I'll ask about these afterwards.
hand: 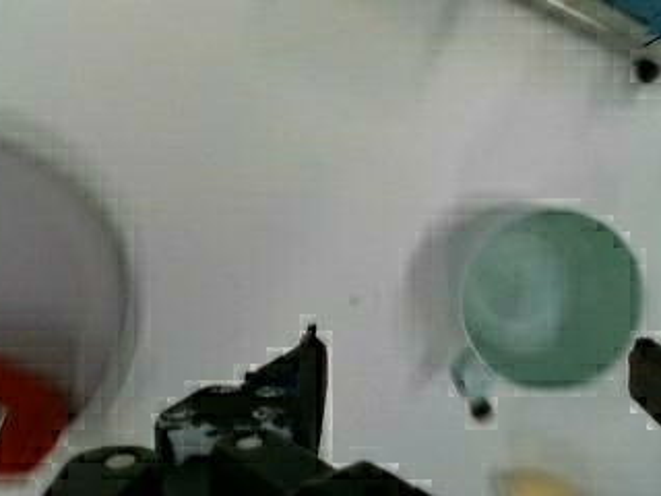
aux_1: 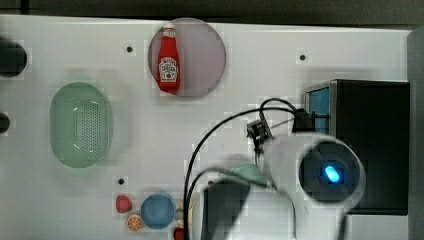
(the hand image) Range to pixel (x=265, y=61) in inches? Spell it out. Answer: Eighteen inches
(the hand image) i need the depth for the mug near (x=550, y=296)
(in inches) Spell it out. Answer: Seventeen inches
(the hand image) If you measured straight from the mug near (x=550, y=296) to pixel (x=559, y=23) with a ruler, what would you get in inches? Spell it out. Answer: Eight inches
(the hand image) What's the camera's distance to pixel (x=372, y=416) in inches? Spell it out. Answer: Seventeen inches
